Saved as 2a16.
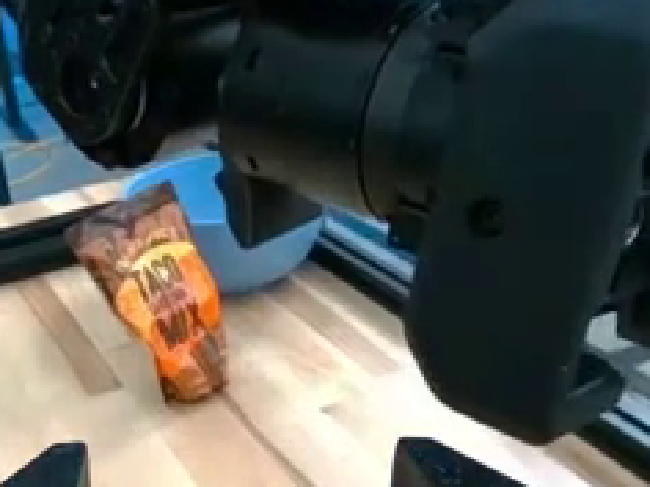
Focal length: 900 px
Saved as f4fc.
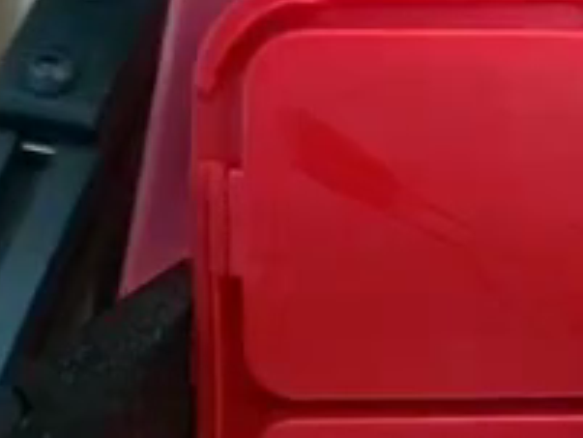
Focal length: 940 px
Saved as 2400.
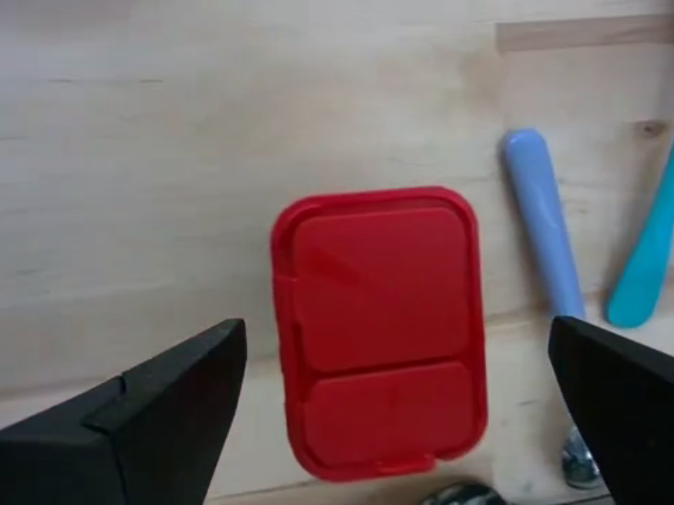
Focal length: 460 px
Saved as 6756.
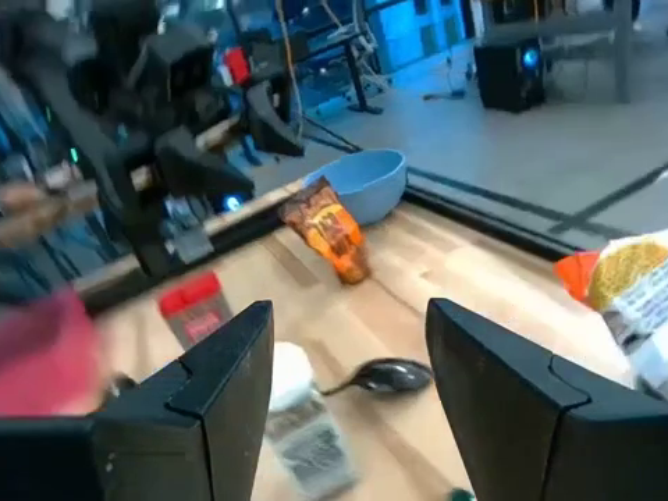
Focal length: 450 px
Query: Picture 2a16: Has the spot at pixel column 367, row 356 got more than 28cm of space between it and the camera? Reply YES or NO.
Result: YES
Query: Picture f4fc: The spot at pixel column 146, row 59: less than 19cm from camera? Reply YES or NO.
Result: YES
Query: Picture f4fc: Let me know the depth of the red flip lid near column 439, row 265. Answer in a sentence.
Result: The distance from the camera to the red flip lid near column 439, row 265 is 7.9cm.
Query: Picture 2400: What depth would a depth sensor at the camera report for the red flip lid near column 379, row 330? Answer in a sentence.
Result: The distance between the lens and the red flip lid near column 379, row 330 is 10.1cm.
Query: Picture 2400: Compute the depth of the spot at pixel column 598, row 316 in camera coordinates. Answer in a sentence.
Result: The depth of the spot at pixel column 598, row 316 is 19.5cm.
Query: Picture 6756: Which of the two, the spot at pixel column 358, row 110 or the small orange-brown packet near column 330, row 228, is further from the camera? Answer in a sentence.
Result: Between the small orange-brown packet near column 330, row 228 and the spot at pixel column 358, row 110, the one that lies farther from the camera is the spot at pixel column 358, row 110.
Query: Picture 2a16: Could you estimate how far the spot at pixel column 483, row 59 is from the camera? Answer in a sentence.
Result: The z-distance from the camera to the spot at pixel column 483, row 59 is 13.0cm.
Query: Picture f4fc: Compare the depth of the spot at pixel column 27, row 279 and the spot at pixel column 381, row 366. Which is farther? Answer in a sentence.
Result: Of the spot at pixel column 27, row 279 and the spot at pixel column 381, row 366, the more distant from the viewpoint is the spot at pixel column 27, row 279.
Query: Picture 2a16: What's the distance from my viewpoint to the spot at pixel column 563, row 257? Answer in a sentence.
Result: The spot at pixel column 563, row 257 has a depth from the camera of 12.5cm.
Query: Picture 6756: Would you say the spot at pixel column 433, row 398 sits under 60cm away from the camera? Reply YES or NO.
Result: YES
